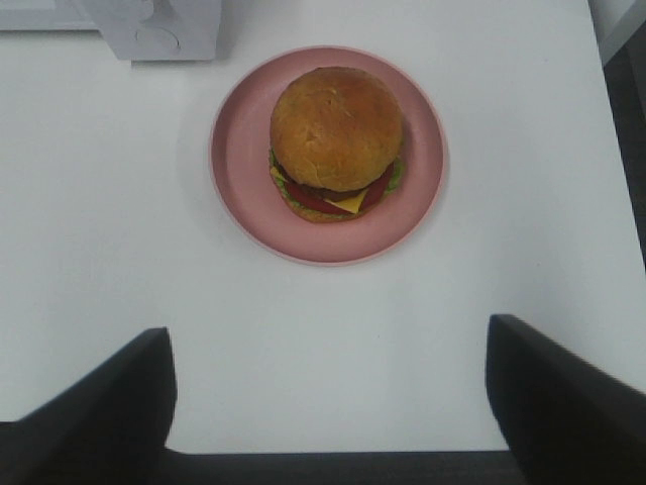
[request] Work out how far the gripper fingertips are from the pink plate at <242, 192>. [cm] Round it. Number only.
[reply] 34
